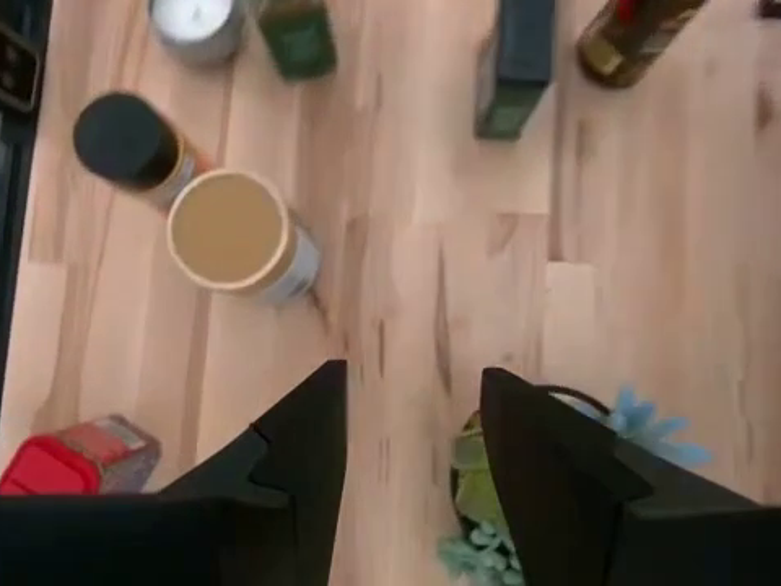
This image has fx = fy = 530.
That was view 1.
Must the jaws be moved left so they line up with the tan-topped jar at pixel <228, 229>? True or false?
true
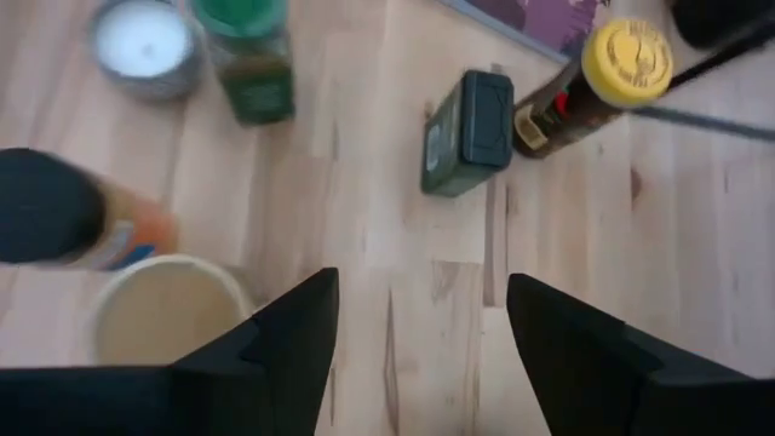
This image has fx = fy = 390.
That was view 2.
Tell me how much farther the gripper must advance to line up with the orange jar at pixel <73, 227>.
43 mm
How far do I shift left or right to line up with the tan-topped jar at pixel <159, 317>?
101 mm left
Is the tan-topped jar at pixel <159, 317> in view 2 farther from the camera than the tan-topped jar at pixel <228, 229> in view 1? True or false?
false
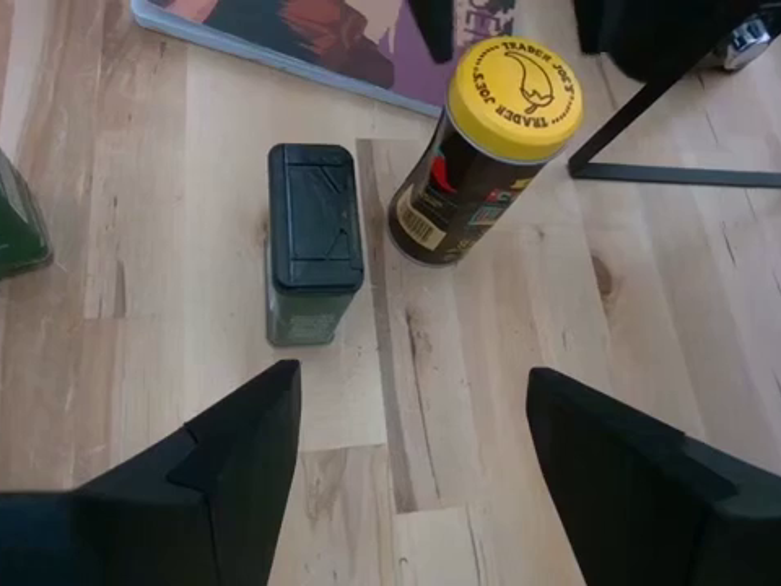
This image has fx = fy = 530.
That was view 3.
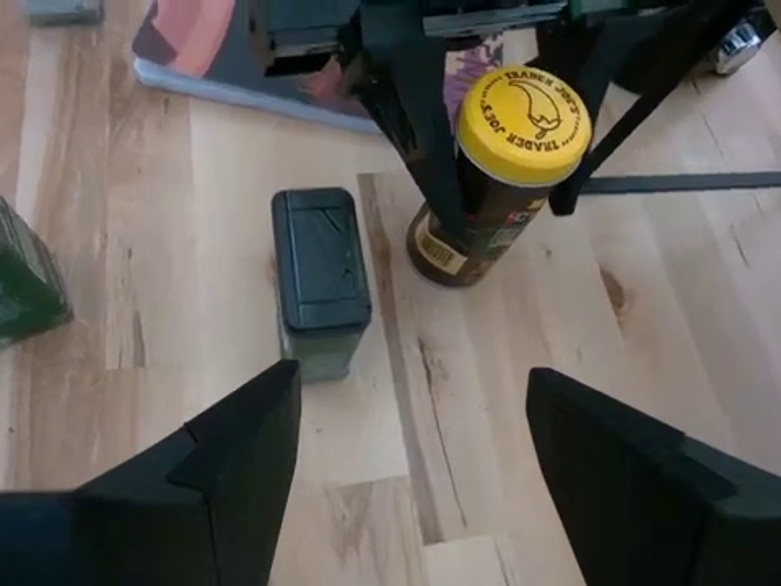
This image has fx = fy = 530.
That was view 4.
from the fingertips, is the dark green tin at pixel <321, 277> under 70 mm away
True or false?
false
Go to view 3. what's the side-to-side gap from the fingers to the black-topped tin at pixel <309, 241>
31 mm left
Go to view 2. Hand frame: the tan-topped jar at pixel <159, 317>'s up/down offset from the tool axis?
33 mm down
